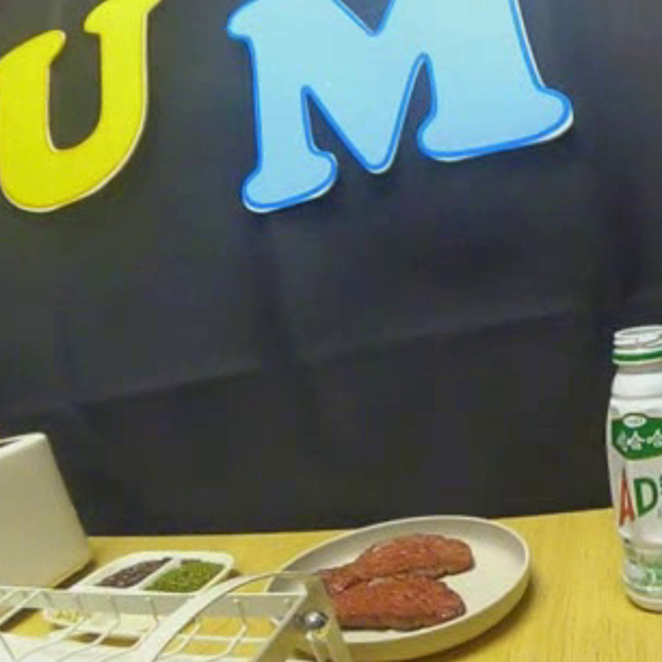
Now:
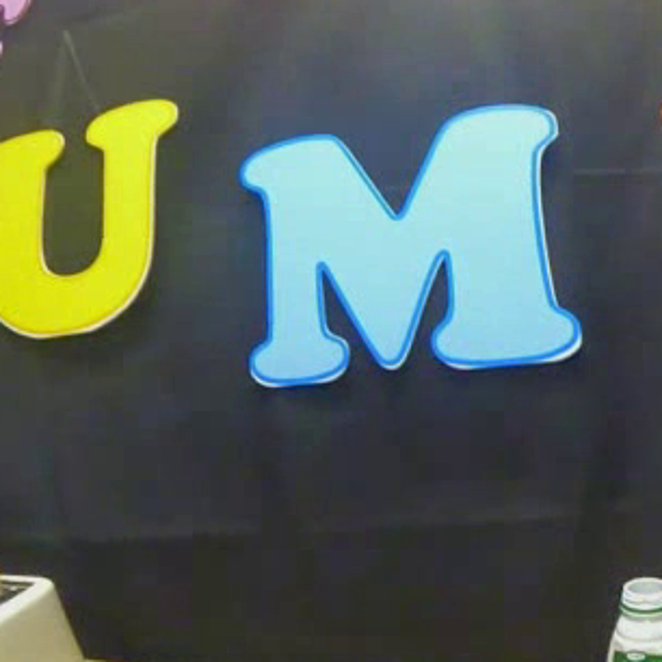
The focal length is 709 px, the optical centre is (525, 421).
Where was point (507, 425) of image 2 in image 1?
[505, 218]
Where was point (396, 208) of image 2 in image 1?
[374, 26]
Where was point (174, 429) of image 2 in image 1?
[172, 274]
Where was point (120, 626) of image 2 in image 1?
[126, 491]
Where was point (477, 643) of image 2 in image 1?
[491, 467]
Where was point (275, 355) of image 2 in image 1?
[266, 180]
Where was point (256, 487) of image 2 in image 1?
[252, 322]
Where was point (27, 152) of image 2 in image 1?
[32, 54]
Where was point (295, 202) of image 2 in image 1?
[277, 39]
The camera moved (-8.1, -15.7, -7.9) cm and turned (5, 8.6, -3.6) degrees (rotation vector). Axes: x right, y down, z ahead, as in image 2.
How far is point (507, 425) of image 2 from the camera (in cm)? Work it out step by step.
In image 1: (505, 218)
Lens distortion: too large to triangulate
Depth ≈ 70.1 cm
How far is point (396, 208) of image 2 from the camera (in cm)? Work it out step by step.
In image 1: (374, 26)
Lens distortion: too large to triangulate
Depth ≈ 68.0 cm
